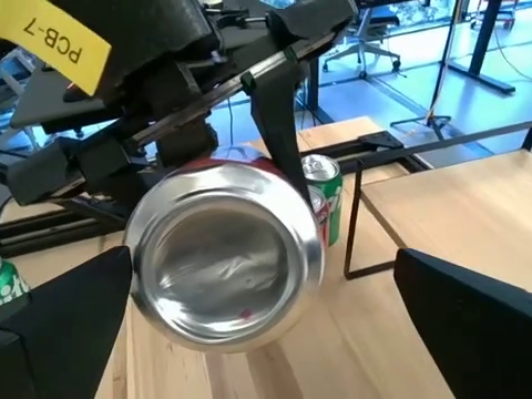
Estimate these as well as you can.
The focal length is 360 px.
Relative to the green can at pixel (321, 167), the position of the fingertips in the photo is lower.
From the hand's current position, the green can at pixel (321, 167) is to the right.
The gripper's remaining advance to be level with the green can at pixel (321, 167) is 334mm.
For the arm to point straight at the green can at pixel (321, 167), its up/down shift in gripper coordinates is 64mm down.
